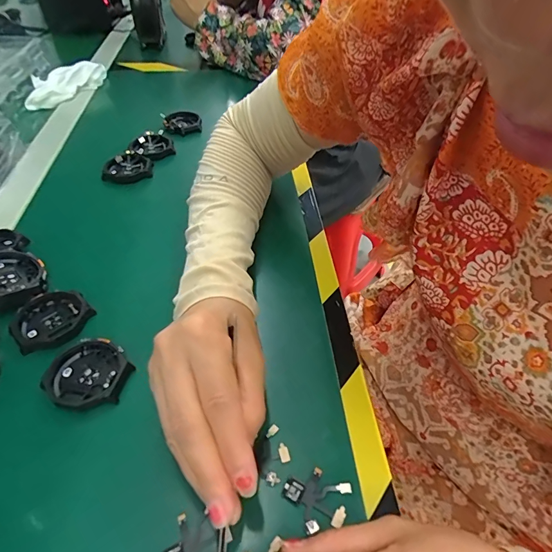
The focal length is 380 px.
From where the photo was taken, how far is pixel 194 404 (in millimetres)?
182

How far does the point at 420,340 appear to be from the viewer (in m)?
0.381

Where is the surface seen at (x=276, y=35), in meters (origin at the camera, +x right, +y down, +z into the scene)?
(0.001, -0.372, 0.581)

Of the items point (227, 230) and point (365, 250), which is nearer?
point (227, 230)

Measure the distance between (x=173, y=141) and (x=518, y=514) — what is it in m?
0.528

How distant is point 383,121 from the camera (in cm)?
24.8

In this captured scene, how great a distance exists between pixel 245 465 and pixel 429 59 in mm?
221

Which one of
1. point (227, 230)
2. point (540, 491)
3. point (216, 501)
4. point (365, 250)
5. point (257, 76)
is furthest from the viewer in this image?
point (365, 250)

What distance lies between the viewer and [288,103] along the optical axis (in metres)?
0.292

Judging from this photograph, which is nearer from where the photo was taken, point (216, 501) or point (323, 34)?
point (216, 501)

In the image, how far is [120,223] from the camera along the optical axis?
45.2 centimetres

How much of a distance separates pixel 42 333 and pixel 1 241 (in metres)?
0.124

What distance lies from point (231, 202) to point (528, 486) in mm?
354

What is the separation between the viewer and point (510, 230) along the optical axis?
0.698 feet

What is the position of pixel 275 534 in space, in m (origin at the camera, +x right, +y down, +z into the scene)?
(0.000, 0.137, 0.199)

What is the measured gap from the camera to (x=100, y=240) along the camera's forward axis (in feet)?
1.460

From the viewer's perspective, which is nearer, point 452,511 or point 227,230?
point 227,230

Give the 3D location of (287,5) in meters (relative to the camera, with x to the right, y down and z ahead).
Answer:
(0.018, -0.415, 0.578)

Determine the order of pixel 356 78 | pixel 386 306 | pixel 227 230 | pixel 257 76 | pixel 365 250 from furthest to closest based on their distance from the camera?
pixel 365 250 > pixel 257 76 > pixel 386 306 > pixel 227 230 > pixel 356 78

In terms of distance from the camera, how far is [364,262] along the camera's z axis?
1360 mm

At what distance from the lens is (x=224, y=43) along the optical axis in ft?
2.132

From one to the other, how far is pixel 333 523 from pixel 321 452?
36 millimetres

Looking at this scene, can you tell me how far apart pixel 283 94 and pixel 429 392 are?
29.6 centimetres
